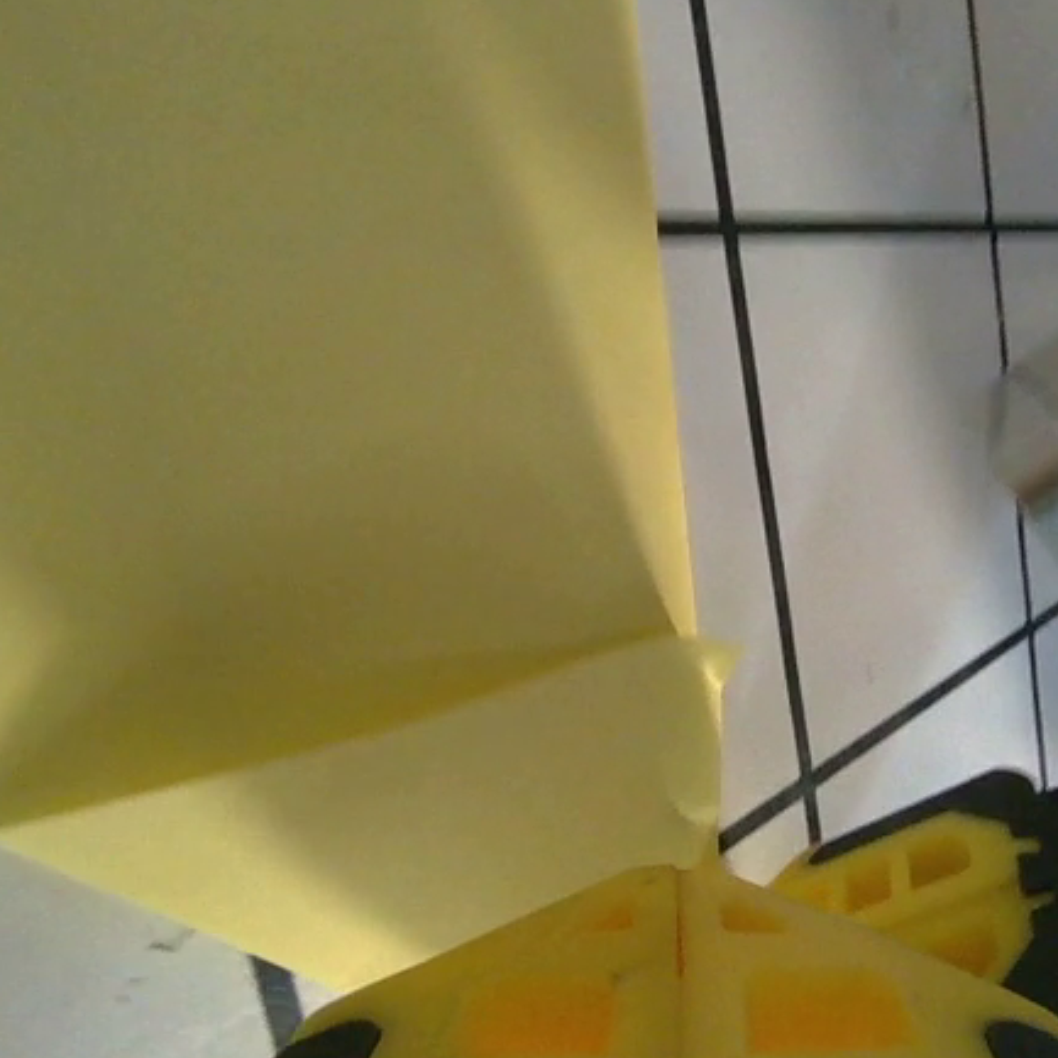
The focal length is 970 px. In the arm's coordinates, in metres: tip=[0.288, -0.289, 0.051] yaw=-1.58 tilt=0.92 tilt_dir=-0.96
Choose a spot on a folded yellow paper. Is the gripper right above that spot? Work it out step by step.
Folded yellow paper: pixel (291, 392)
Spot straight below the gripper: (425, 842)
Gap right in the picture ~ -0.018 m
Gap up in the picture ~ 0.054 m
Picture right, in the arm's axes = (cos(yaw), sin(yaw)) = (cos(-1.58), sin(-1.58)) = (-0.009, -1.000)
Picture up, in the arm's axes = (-sin(yaw), cos(yaw)) = (1.000, -0.009)
Move = gap right * picture right + gap up * picture up = -0.018 * (-0.009, -1.000) + 0.054 * (1.000, -0.009) = (0.054, 0.018) m
New position = tip + move = (0.288, -0.289) + (0.054, 0.018) = (0.342, -0.271) m
Length of the move = sqrt(0.054**2 + 0.018**2) = 0.057 m
Lined up (within 0.02 m)? 0.057 >= 0.02, so no
